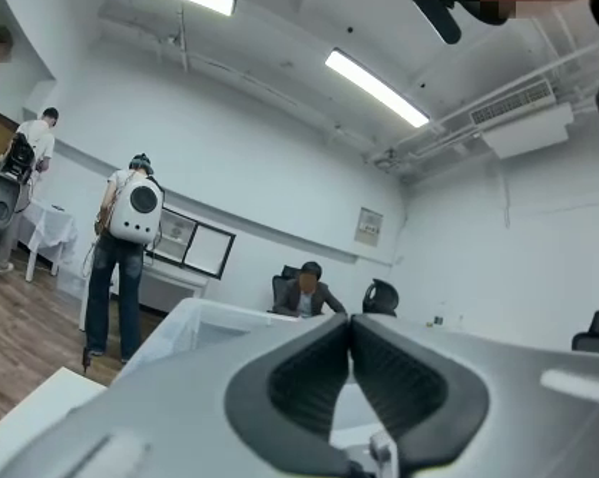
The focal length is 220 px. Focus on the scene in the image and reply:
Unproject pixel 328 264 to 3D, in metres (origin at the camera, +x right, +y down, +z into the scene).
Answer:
(0.418, 0.370, 3.125)

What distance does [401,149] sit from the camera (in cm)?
287.5

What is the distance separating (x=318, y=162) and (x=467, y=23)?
8.169 ft

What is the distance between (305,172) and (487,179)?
2.518m

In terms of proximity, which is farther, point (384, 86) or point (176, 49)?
point (176, 49)

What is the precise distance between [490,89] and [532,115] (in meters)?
0.680

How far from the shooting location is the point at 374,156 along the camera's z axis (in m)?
2.962

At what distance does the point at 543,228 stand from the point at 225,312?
274.2 cm

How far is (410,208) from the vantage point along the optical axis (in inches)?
130.62

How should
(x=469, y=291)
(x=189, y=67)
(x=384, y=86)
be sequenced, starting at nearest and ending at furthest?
(x=384, y=86) → (x=469, y=291) → (x=189, y=67)

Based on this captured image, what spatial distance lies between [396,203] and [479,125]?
1998mm

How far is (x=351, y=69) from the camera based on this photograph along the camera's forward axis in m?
1.487

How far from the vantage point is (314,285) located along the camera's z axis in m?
1.912

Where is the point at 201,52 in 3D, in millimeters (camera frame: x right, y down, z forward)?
(-1360, -2250, 2083)

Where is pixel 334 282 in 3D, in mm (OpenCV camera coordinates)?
(502, 650, 3147)

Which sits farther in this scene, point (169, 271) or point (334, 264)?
point (334, 264)

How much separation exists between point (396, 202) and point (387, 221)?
0.398 metres

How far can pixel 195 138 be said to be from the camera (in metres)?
2.525

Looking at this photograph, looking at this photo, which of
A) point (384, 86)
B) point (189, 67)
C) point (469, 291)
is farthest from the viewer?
point (189, 67)

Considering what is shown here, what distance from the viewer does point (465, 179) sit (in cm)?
239.6

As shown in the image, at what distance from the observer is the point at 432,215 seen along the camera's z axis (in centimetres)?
285.0

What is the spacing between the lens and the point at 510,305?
1.539 meters
